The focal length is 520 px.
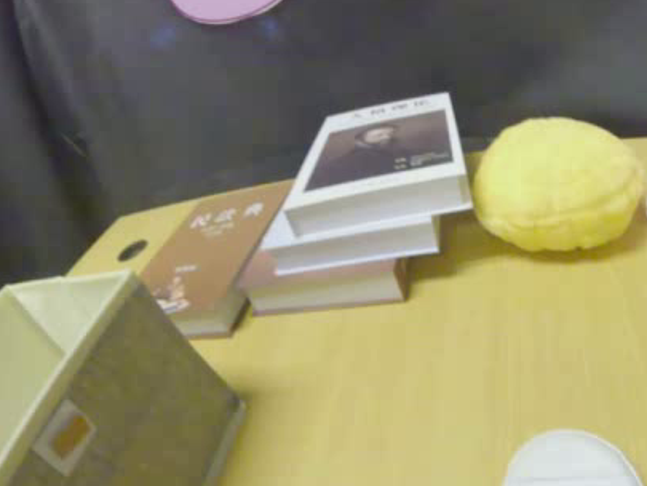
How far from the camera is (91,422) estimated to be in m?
0.290

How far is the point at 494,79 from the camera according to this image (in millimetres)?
769

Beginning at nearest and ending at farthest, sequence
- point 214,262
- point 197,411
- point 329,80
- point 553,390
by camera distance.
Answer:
point 553,390
point 197,411
point 214,262
point 329,80

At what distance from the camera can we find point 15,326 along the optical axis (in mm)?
435

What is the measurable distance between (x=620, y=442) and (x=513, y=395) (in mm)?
90

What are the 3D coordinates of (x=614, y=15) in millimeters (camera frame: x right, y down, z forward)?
(391, -406, 614)

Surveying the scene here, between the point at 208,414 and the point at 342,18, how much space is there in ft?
2.336

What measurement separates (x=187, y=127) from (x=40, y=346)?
0.665 metres

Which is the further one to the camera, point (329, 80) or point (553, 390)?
point (329, 80)

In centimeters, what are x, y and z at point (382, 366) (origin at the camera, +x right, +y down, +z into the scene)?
(4.7, 11.6, 41.7)

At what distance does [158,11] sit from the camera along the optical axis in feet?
2.868

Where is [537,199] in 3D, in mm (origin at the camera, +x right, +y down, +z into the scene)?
(183, -49, 429)

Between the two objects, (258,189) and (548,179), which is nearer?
(548,179)

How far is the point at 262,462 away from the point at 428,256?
28.1 cm

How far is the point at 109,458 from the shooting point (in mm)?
295

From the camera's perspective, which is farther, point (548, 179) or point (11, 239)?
point (11, 239)

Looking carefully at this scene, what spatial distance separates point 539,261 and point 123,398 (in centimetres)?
37.7

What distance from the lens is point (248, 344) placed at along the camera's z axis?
503 millimetres

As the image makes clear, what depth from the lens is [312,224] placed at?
0.488 m

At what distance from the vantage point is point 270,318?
1.721ft

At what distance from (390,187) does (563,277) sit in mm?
179

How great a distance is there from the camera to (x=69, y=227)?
107.1cm

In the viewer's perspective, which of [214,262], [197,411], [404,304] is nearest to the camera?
[197,411]
